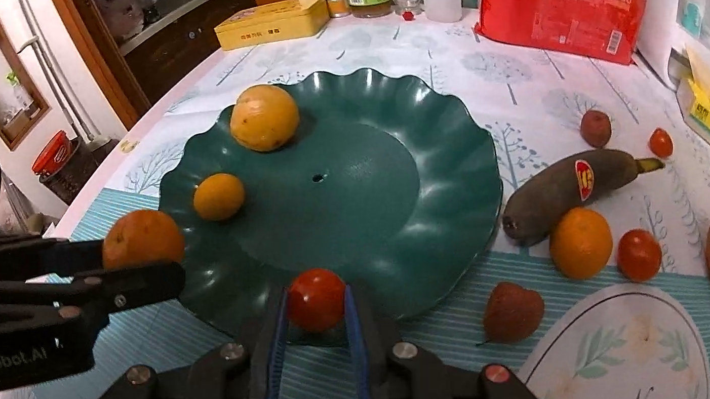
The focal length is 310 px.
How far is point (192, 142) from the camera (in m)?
0.250
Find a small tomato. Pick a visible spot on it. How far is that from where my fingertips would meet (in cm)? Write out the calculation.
Where the fingertips would meet: at (319, 296), depth ≈ 12.9 cm
Small tomato: at (316, 299), depth ≈ 12.1 cm
Forward = object depth - fingertip depth = 12.1 - 12.9 = -0.8 cm
Right of the fingertips ≈ -0.1 cm
Down from the fingertips ≈ -0.1 cm
Distance = √(forward² + right² + down²) = √((-0.8)² + (-0.1)² + (-0.1)²) = 0.8 cm
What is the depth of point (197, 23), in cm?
126.1
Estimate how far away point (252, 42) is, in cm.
46.0
